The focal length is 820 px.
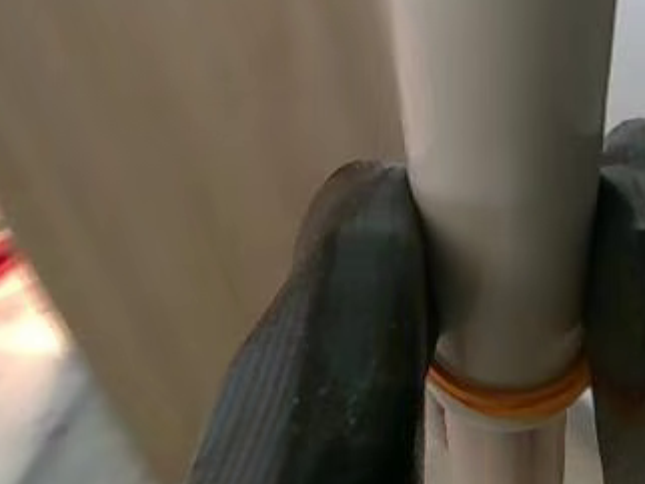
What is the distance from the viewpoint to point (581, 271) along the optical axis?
0.085 meters

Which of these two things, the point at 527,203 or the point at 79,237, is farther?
the point at 79,237

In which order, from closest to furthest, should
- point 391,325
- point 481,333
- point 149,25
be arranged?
point 391,325 → point 481,333 → point 149,25

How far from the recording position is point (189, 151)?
2.779 feet

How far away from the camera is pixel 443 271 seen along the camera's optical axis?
0.086m

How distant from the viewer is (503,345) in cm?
9.1

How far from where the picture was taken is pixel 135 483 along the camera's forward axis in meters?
1.091

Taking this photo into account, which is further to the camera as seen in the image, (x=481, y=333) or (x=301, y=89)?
(x=301, y=89)

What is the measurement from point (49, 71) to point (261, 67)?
19.6 cm

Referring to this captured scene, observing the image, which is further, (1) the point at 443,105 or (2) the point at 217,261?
(2) the point at 217,261

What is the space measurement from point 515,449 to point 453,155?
4.7 cm

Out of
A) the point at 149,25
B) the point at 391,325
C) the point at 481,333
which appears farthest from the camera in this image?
the point at 149,25

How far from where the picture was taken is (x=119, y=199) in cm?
84.6

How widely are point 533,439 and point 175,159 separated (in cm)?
76.9

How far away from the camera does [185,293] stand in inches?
36.21

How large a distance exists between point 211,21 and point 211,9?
1.2 cm

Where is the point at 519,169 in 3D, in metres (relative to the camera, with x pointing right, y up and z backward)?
(0.019, 0.007, -0.075)

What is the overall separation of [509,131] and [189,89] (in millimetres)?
775

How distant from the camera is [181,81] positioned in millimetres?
815

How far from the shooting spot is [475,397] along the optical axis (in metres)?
0.098

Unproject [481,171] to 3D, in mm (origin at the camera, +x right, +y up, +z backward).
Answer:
(15, 7, -76)

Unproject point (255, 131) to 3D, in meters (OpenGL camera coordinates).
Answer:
(-0.069, 0.117, -0.862)
